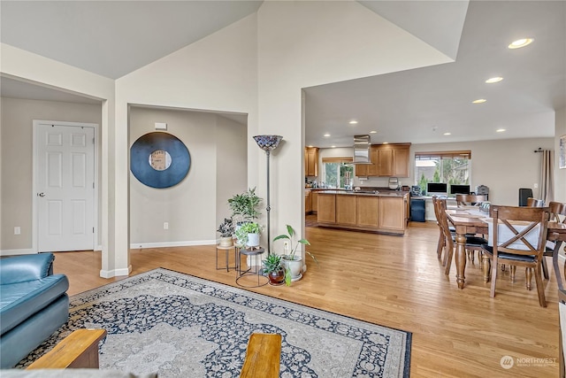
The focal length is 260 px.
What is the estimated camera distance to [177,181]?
4621mm

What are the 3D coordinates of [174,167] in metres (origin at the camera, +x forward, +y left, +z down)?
(4.61, 1.94, -0.38)

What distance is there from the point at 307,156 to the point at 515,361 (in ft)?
25.6

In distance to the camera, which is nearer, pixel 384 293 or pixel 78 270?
pixel 384 293

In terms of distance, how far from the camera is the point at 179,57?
3389 millimetres

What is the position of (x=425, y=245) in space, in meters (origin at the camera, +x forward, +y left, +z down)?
(4.77, -2.65, 1.05)

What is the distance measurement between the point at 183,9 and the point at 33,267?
9.79 ft

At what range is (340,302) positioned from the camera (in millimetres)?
2559

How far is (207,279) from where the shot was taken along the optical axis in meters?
3.14

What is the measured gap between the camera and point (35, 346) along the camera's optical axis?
1.76 metres

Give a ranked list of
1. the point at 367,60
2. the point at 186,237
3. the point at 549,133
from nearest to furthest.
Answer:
1. the point at 367,60
2. the point at 186,237
3. the point at 549,133

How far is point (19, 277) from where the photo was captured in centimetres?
202

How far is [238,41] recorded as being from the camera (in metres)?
3.57

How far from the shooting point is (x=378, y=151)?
8109 millimetres

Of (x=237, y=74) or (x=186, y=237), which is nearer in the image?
(x=237, y=74)

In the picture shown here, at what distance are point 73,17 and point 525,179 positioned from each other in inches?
386

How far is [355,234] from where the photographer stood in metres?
5.83

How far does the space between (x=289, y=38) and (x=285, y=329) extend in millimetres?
3396

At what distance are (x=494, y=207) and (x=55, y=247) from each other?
20.3 feet

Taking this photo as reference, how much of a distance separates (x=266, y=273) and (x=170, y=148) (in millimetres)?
2900

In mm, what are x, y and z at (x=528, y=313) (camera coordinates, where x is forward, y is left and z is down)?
(2332, -2226, 1131)

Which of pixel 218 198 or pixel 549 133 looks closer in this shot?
pixel 218 198

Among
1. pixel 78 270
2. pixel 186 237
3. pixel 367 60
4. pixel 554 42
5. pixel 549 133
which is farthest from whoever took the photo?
pixel 549 133
